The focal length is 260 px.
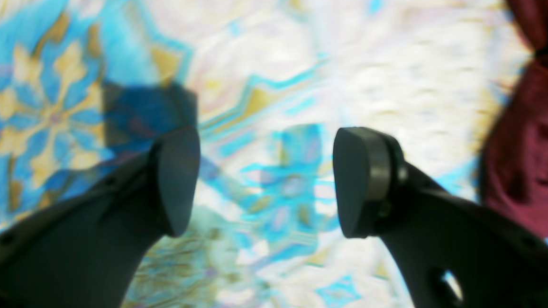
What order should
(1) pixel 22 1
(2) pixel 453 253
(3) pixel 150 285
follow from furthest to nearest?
(3) pixel 150 285, (1) pixel 22 1, (2) pixel 453 253

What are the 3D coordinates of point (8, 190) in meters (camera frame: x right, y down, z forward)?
(-0.128, 0.018, 0.123)

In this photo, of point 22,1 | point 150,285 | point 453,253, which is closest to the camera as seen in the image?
point 453,253

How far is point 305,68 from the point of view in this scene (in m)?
0.136

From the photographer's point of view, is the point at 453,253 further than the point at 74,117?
No

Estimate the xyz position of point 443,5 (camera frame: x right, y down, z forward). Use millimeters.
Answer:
(93, -82, 142)

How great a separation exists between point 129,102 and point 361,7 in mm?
126

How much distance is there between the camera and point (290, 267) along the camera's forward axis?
16.0 cm

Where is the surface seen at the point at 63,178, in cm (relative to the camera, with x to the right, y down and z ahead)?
(-10.4, 1.2, 12.6)

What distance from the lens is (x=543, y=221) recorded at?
0.173m

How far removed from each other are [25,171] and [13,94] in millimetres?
36

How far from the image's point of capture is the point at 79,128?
123 millimetres

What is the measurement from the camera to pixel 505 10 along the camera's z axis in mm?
149

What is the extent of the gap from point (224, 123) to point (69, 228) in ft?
0.285

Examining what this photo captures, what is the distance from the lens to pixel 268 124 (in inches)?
5.47

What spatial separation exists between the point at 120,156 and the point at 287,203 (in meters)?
0.092

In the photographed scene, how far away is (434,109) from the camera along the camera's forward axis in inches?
6.08

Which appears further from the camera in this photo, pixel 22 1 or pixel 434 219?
pixel 22 1

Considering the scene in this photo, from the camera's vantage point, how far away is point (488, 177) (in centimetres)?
17.0

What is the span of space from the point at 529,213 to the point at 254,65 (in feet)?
0.674

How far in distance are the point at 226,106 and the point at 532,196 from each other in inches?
7.93

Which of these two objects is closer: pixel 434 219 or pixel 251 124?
pixel 434 219

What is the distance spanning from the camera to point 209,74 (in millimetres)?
129
